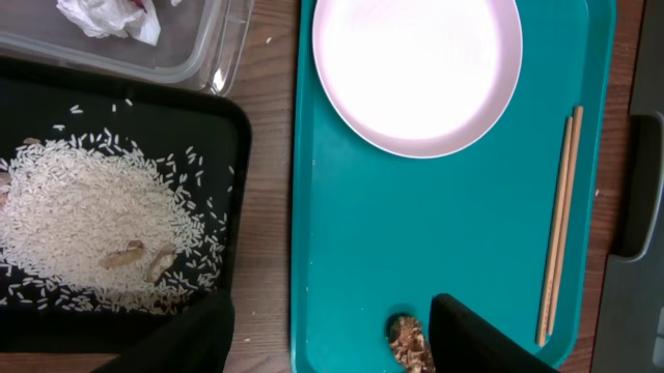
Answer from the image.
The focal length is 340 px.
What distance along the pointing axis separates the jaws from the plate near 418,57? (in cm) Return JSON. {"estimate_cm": 24.5}
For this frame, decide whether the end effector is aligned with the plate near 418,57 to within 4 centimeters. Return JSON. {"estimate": false}
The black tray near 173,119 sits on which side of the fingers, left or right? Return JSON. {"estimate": "left"}
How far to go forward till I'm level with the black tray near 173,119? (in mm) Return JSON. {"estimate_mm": 183}
